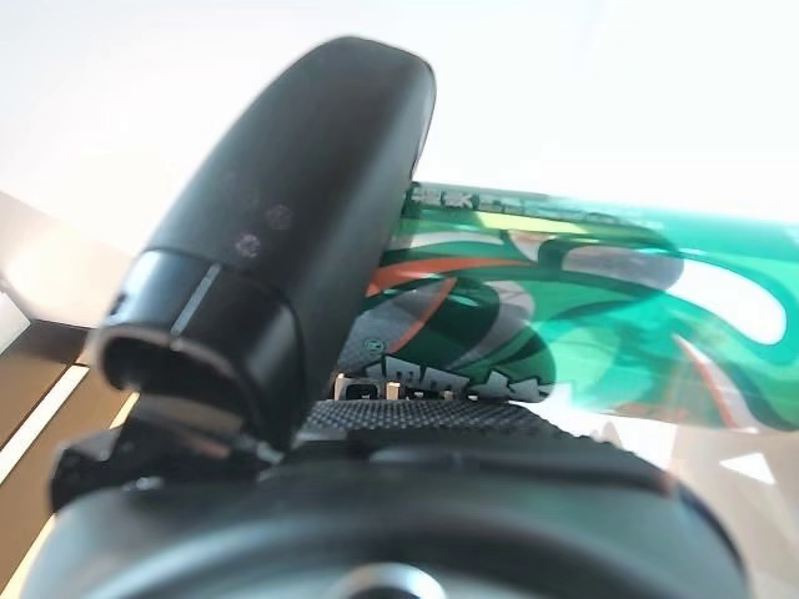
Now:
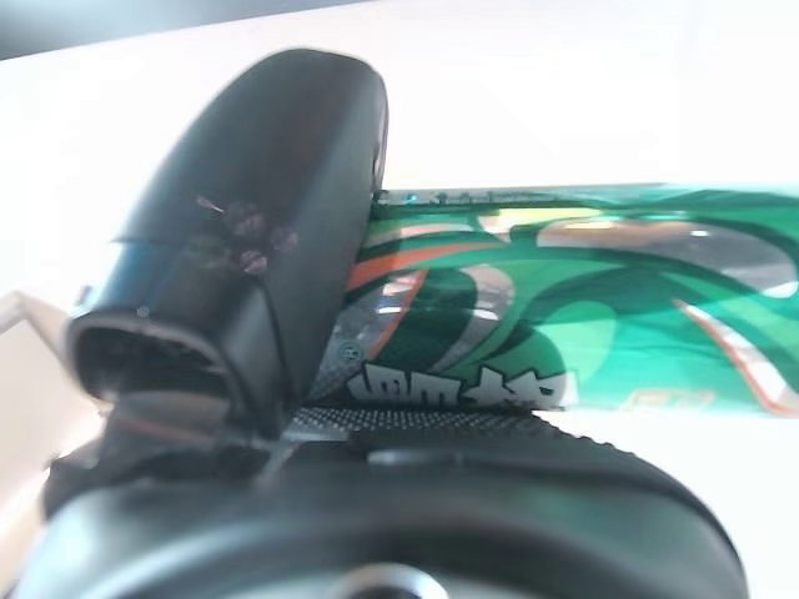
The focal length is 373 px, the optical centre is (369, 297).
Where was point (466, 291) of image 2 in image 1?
moved
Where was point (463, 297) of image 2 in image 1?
moved
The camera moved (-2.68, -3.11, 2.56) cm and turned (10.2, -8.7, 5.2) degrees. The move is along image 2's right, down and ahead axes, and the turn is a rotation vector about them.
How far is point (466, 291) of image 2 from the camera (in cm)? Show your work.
Match in image 1: it moved, so can't triangulate
Estimated depth ≈ 7.4 cm
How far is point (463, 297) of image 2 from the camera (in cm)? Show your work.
Match in image 1: it moved, so can't triangulate
Estimated depth ≈ 7.4 cm
